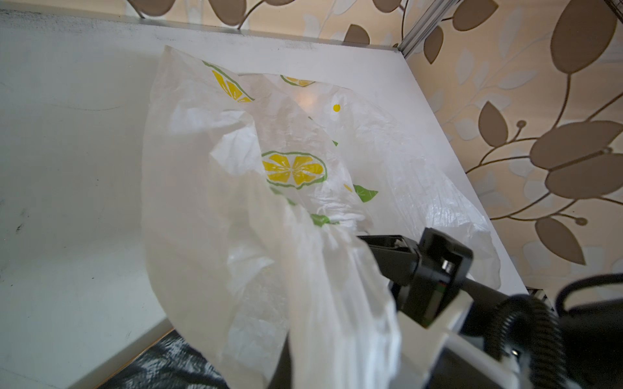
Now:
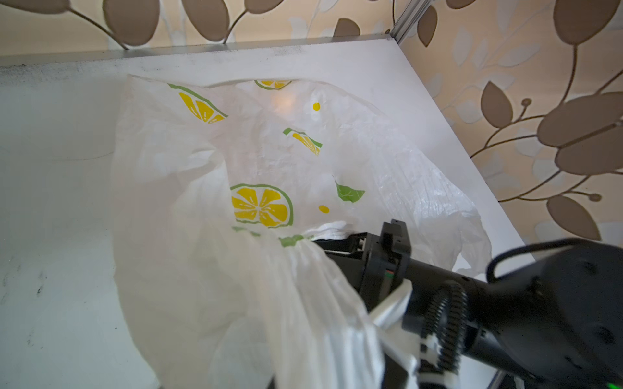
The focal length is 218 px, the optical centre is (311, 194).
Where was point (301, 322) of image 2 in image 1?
moved
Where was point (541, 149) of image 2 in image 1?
[532, 170]
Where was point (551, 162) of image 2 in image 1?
[541, 184]
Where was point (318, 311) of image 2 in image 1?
moved
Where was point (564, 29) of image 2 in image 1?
[559, 58]
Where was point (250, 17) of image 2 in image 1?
[266, 7]
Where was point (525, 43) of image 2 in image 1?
[523, 68]
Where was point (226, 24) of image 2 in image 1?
[242, 11]
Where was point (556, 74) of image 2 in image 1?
[551, 99]
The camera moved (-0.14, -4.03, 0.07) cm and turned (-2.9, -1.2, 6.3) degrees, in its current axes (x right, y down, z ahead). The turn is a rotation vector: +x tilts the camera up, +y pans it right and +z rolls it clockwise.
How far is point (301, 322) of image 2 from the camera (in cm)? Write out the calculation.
In image 1: it moved, so can't triangulate
Depth by eye ≈ 8.1 cm
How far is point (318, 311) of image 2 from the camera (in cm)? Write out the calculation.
In image 1: it moved, so can't triangulate
Depth by eye ≈ 8.9 cm
